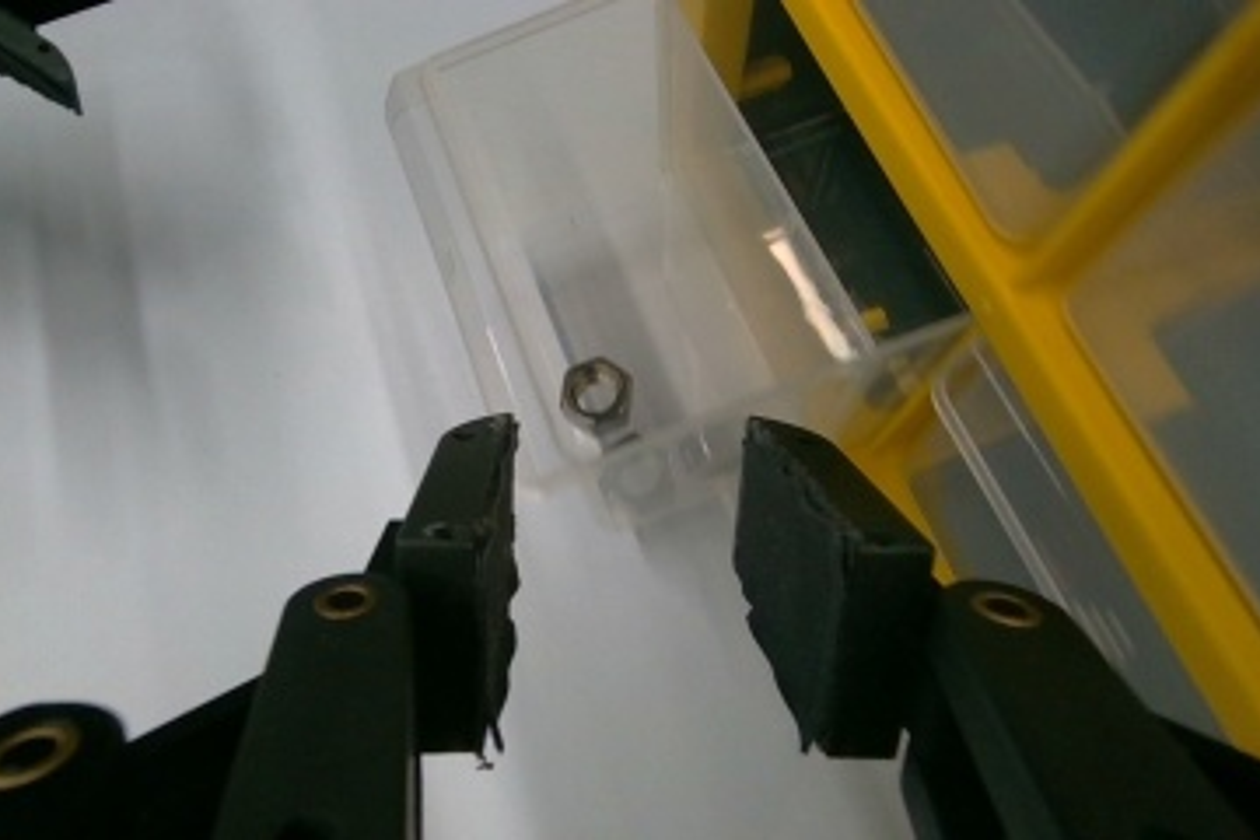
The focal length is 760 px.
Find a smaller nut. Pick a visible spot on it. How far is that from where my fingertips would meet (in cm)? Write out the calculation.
Where the fingertips would meet: pixel (611, 478), depth ≈ 11.2 cm
Smaller nut: pixel (596, 379), depth ≈ 25.9 cm
Ahead = object depth − fingertip depth = 25.9 − 11.2 = 14.7 cm
Right of the fingertips ≈ 0.7 cm
Down from the fingertips ≈ -2.3 cm
Total distance = √(ahead² + right² + down²) = √(14.7² + 0.7² + (-2.3)²) = 14.9 cm
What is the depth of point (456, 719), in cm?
7.9
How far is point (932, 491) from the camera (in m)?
0.21
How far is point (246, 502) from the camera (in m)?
0.27
